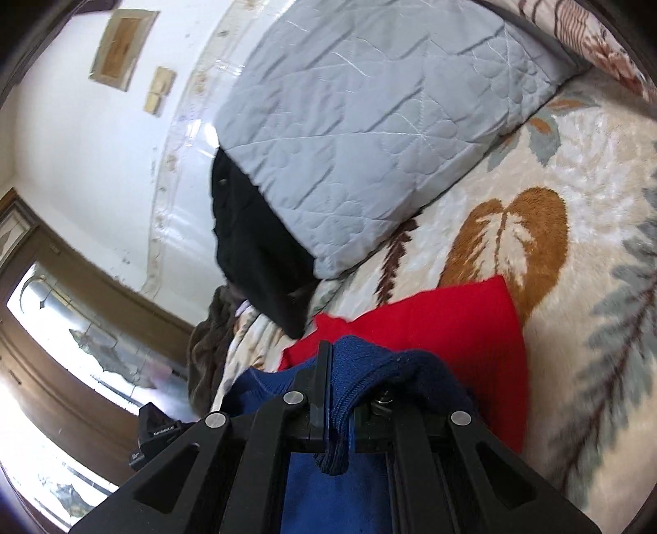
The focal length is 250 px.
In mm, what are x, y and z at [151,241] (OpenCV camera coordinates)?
(-819, -179, 930)

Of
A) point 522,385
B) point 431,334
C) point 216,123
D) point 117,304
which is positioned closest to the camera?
point 522,385

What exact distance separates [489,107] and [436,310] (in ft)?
0.67

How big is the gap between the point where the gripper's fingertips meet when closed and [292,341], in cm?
29.2

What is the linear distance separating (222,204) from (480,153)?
606 mm

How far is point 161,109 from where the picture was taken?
0.51 m

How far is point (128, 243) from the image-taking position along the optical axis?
94.0 cm

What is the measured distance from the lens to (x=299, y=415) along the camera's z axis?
0.239 feet

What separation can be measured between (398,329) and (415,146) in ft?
0.58

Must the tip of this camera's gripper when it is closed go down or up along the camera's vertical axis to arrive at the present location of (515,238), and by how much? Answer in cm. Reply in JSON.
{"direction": "up", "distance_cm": 6.5}

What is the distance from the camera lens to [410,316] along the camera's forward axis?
0.18 m

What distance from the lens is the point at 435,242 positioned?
222mm

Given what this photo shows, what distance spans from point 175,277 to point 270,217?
1.00m

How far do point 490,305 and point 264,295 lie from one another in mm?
338

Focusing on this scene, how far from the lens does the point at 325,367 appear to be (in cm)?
9.1

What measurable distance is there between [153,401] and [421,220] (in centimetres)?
131.1

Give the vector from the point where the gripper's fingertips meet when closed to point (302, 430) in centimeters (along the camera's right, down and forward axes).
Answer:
(-1.0, 0.9, -6.2)

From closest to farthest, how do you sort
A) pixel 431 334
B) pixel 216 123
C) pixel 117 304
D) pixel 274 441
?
pixel 274 441 < pixel 431 334 < pixel 216 123 < pixel 117 304

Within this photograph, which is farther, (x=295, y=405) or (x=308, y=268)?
(x=308, y=268)

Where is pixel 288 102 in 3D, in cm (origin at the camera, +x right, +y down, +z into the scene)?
(-5.6, -22.8, 26.3)

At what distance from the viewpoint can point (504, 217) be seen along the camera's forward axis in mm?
155

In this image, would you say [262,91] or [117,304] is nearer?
[262,91]

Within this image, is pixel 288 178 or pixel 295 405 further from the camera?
pixel 288 178

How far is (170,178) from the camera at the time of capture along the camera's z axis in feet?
2.32

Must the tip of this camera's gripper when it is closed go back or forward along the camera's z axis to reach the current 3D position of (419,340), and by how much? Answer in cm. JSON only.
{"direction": "forward", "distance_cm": 3.2}

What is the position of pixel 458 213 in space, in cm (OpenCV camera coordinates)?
(11.8, -6.3, 20.9)

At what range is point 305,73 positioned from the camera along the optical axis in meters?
0.24
